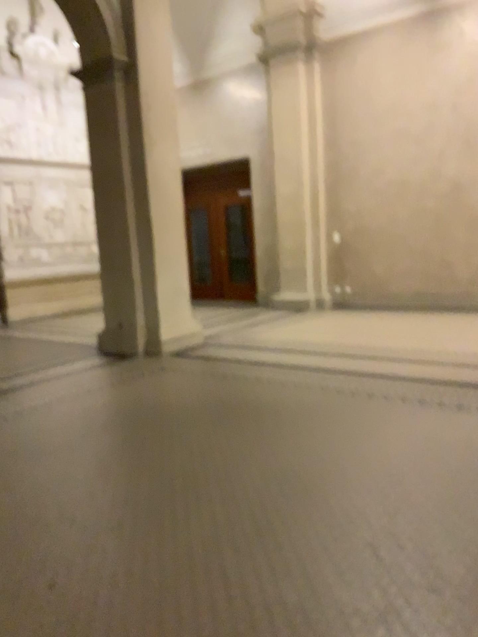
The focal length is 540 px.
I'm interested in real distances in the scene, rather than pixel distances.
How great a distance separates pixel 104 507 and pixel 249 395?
1773mm

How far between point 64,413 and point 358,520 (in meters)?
2.46

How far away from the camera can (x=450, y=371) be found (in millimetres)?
4293

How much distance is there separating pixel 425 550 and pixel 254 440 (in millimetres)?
1319

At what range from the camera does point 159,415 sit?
3.71 m

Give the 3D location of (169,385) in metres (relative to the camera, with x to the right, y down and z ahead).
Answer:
(-0.57, 0.61, 4.47)

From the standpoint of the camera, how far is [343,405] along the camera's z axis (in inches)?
145

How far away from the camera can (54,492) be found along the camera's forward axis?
2633 mm

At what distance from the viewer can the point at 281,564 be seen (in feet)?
6.32

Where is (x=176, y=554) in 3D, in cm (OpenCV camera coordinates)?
(-23, 91, 203)

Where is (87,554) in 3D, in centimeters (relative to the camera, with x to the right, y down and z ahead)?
(-58, 93, 207)

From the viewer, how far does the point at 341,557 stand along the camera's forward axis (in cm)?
195

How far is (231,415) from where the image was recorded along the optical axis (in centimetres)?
362

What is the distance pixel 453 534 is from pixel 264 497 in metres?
0.80

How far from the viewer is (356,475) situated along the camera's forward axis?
2.61 meters

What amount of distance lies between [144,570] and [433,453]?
162 cm

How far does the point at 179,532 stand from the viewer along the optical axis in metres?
2.18
